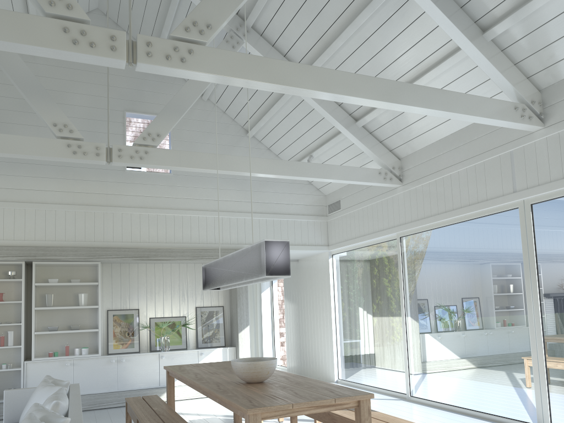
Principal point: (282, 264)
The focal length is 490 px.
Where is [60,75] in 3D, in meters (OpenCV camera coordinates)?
(-3.43, -2.93, 7.52)

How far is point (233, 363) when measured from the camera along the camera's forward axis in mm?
3948

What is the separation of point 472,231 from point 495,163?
2.73ft

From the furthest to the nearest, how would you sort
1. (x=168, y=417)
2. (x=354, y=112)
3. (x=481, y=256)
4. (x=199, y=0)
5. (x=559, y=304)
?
(x=354, y=112), (x=199, y=0), (x=481, y=256), (x=559, y=304), (x=168, y=417)

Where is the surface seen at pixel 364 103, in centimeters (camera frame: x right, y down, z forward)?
(71, -138, 417)

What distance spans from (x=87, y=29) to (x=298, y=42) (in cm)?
352

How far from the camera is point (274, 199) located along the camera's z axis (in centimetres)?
873

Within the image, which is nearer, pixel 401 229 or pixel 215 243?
pixel 401 229

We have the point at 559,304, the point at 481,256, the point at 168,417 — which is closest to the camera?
the point at 168,417

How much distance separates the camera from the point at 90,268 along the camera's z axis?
7.86 meters

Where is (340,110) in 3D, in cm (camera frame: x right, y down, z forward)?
(81, -213, 673)

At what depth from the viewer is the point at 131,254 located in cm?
758

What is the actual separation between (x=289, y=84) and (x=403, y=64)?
2404 millimetres

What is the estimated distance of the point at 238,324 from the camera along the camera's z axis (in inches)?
321

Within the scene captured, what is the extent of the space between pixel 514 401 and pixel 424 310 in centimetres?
171

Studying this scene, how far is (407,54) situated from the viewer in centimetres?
544

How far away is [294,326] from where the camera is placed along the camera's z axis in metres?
10.5

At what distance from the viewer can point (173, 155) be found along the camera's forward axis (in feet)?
18.8

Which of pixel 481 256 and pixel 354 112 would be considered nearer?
pixel 481 256

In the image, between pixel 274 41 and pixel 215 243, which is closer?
pixel 274 41

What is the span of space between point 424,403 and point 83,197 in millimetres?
5842

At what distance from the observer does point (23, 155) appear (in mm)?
5111

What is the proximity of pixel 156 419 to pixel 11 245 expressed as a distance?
14.3 feet
